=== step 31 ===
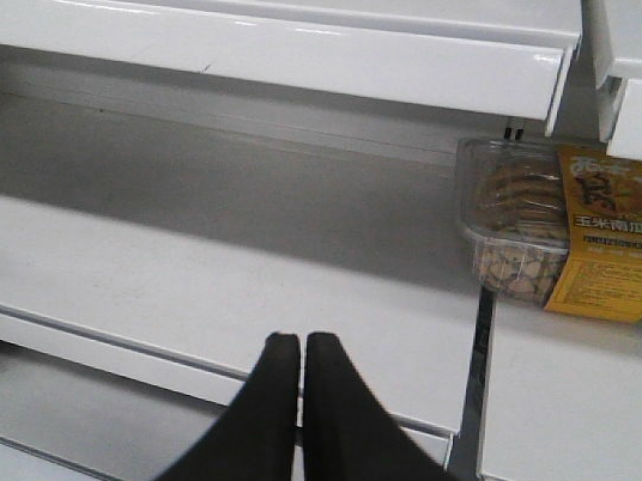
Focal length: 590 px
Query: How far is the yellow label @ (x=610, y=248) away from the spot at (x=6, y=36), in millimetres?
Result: 421 mm
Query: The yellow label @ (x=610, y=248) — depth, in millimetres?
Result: 448 mm
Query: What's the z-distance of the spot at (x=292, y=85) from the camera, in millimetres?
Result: 279 mm
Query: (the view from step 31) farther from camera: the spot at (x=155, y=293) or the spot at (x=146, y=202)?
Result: the spot at (x=146, y=202)
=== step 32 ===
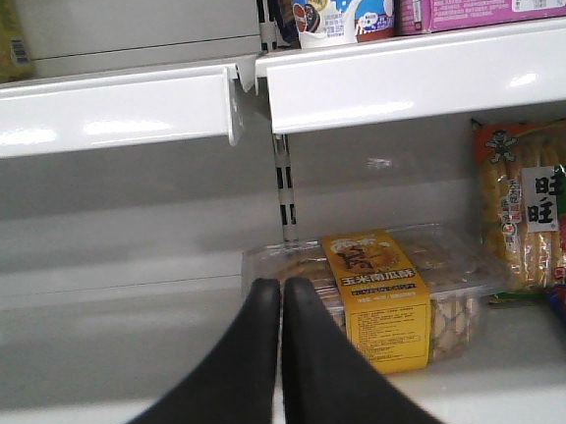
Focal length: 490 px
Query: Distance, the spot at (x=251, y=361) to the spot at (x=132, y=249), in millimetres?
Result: 579 mm
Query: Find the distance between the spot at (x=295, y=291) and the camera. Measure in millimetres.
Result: 108 mm
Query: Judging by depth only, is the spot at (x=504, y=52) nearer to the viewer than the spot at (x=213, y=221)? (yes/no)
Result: yes
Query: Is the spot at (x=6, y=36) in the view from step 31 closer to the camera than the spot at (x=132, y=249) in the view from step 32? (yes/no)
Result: yes
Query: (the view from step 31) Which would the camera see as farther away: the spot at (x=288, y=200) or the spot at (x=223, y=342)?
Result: the spot at (x=288, y=200)
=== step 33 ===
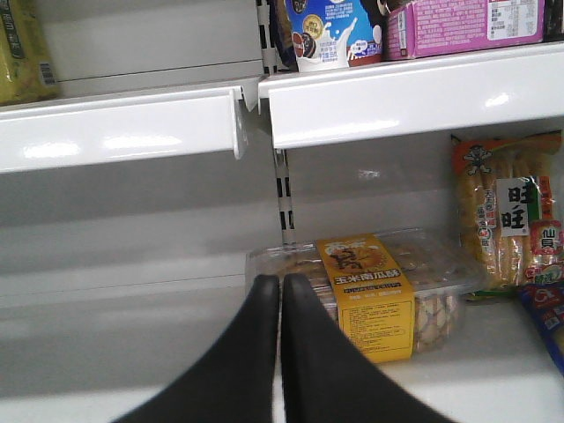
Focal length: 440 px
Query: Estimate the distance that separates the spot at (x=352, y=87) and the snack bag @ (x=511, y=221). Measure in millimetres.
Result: 401 mm
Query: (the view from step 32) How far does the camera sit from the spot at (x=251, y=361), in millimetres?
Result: 81 mm
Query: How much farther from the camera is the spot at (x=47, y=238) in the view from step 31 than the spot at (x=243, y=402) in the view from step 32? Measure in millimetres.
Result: 541 mm
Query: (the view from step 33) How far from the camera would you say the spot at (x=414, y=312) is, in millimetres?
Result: 415 mm
